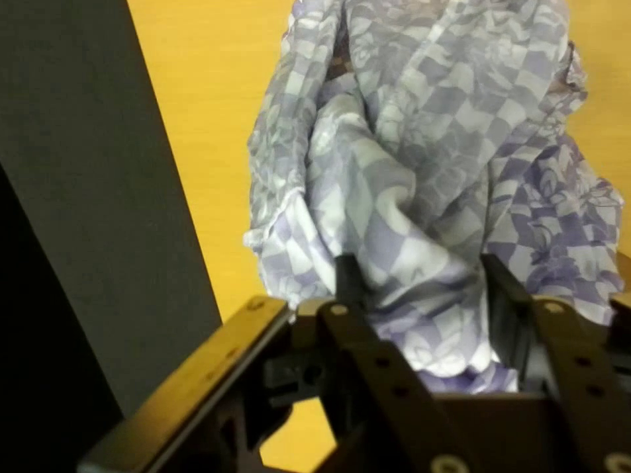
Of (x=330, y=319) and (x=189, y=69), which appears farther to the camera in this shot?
(x=189, y=69)

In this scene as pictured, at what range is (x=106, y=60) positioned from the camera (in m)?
0.636

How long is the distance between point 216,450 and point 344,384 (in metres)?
0.030

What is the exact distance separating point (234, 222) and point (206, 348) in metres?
0.610

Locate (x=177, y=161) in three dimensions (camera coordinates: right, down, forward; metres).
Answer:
(-0.192, -0.106, 0.689)

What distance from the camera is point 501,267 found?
15.2cm

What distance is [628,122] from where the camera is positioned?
0.471 m

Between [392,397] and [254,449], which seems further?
[254,449]

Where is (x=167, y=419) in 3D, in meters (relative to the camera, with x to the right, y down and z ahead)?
(-0.026, 0.033, 0.088)

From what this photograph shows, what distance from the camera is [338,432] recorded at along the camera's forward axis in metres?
0.111

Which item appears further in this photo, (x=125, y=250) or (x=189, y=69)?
(x=125, y=250)

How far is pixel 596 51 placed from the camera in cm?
45.2

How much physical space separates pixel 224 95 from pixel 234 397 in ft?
1.840

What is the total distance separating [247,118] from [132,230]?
288 mm

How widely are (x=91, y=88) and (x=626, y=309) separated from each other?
70.3 centimetres

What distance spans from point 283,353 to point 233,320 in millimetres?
15

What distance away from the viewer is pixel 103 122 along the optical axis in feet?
2.259

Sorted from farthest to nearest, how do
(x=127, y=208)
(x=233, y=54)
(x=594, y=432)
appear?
(x=127, y=208)
(x=233, y=54)
(x=594, y=432)

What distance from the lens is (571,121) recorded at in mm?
487

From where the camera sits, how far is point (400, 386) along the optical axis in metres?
0.089

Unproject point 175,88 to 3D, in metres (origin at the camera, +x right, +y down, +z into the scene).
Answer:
(-0.178, -0.189, 0.630)

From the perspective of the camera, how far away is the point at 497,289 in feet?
0.472

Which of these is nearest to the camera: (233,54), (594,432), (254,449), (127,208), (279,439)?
(594,432)
